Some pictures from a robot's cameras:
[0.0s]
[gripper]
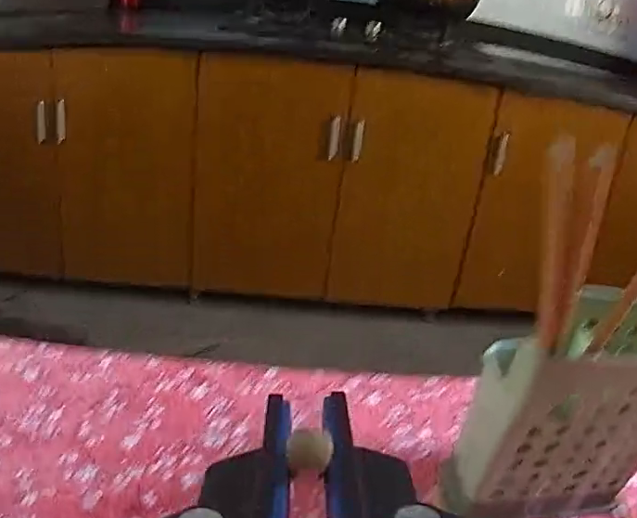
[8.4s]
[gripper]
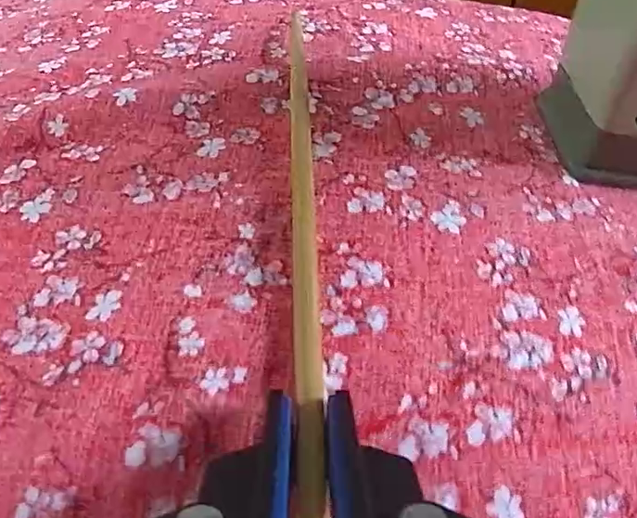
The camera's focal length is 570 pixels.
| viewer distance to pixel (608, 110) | 0.6 ft |
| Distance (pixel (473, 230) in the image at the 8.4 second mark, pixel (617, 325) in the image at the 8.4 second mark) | 0.2 ft |
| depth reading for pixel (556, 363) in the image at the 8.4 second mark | 0.5 ft |
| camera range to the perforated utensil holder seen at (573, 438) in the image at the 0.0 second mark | 1.0 ft |
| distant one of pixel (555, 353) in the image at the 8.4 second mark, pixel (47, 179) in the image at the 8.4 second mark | pixel (47, 179) in the image at the 8.4 second mark |
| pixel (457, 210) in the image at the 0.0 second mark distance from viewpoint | 5.1 ft |
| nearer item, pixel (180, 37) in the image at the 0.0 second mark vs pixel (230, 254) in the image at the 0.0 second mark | pixel (180, 37) in the image at the 0.0 second mark |
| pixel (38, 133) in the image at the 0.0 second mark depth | 4.5 ft |
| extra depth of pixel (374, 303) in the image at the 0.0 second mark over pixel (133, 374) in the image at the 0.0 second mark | 4.2 ft |
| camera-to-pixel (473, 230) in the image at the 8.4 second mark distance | 0.6 ft |
